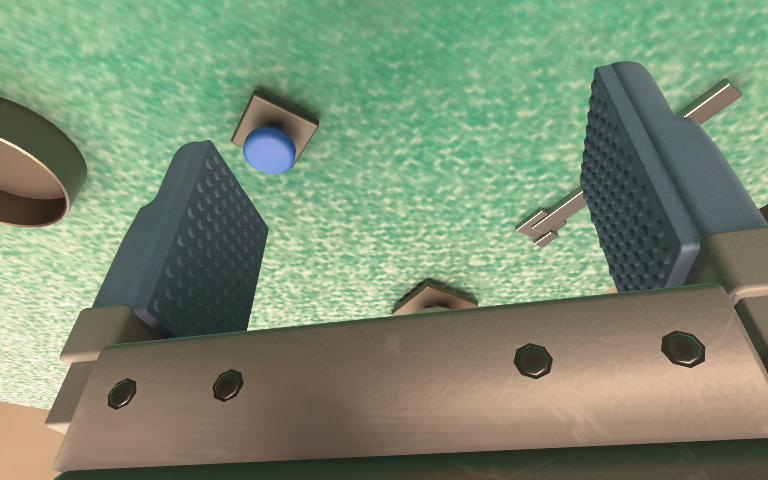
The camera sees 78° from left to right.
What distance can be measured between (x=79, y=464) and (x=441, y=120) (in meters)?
0.320

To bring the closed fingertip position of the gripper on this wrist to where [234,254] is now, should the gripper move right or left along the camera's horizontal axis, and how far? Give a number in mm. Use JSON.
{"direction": "left", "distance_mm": 46}

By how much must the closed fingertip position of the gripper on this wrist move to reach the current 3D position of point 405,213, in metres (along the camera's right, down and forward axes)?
(0.014, -0.003, 0.302)

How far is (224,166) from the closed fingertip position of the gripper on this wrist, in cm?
4.8

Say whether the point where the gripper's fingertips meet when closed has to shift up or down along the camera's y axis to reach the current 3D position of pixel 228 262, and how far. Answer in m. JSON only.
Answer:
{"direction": "down", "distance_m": 0.027}

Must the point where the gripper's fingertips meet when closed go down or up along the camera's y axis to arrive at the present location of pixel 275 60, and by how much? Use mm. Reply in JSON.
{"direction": "up", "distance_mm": 98}

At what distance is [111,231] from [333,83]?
28.3 centimetres

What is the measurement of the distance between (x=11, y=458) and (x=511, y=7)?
108.30 inches

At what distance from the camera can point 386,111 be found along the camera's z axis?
0.344 m

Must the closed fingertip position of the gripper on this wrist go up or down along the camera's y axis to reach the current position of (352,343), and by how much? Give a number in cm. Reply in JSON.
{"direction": "down", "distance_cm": 3.7}

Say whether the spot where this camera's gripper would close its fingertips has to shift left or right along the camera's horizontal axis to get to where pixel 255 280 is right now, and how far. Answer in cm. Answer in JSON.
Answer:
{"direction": "left", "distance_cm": 4.3}

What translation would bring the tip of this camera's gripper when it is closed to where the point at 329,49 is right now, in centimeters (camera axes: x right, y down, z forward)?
(-4.1, -10.3, 17.8)

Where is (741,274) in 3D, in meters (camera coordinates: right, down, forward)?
(0.051, 0.005, 0.067)

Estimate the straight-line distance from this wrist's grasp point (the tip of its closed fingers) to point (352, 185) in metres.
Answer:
0.278

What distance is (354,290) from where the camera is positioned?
535mm

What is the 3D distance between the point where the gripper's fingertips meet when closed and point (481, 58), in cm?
21.4

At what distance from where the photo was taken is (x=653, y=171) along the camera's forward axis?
0.276ft

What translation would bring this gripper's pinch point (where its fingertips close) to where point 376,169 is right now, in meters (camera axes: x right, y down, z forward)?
(-0.011, -0.037, 0.260)

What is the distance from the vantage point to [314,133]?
1.185ft

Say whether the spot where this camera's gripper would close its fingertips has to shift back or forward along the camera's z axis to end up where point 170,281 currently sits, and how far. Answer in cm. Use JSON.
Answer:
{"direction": "back", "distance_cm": 2.9}
